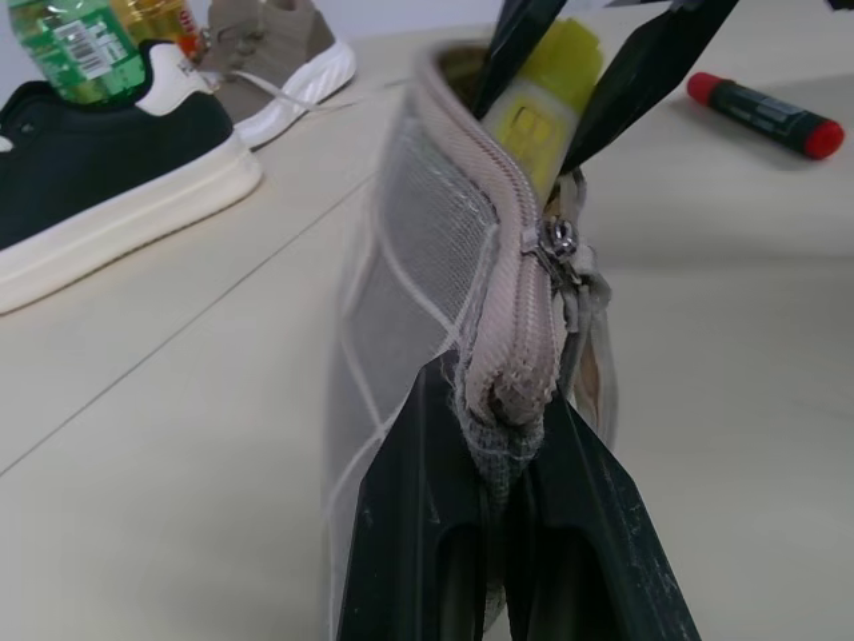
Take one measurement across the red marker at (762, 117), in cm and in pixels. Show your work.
Physical span ≈ 1.9 cm
Endpoints: (757, 132), (770, 98)
Span in the image = sqrt((770 - 757)^2 + (132 - 98)^2) = 36 px
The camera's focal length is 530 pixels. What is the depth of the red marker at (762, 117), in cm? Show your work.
Distance from the camera = focal length * physical span / span in the image = 530 * 1.9 / 36 = 28.0 cm
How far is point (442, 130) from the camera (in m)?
0.100
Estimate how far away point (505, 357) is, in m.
0.061
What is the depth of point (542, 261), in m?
0.074
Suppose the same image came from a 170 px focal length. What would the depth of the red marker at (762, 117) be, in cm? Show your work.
Distance from the camera = focal length * physical span / span in the image = 170 * 1.9 / 36 = 9.0 cm
